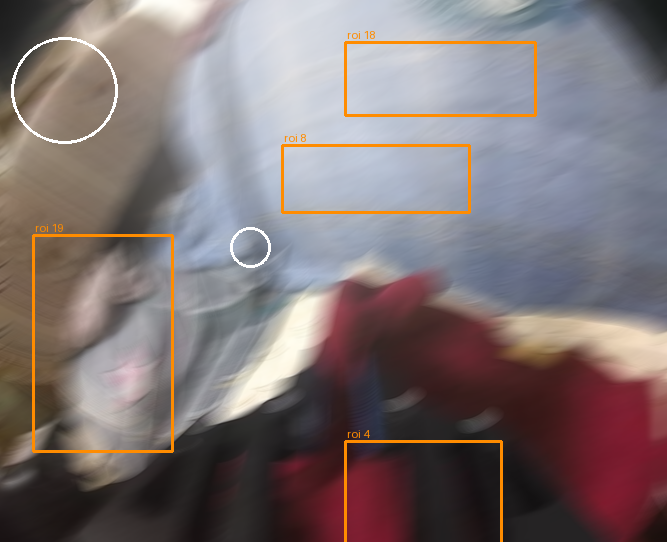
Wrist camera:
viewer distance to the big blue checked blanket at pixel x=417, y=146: 17.5 cm
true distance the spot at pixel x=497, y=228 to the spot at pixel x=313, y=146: 18.6 cm
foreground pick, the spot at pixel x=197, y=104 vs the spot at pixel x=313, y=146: the spot at pixel x=313, y=146
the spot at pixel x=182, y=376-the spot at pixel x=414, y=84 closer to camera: the spot at pixel x=414, y=84
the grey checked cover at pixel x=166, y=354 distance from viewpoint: 29.6 cm
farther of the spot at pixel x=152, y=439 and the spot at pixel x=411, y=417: the spot at pixel x=152, y=439
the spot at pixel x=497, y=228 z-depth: 16.7 cm
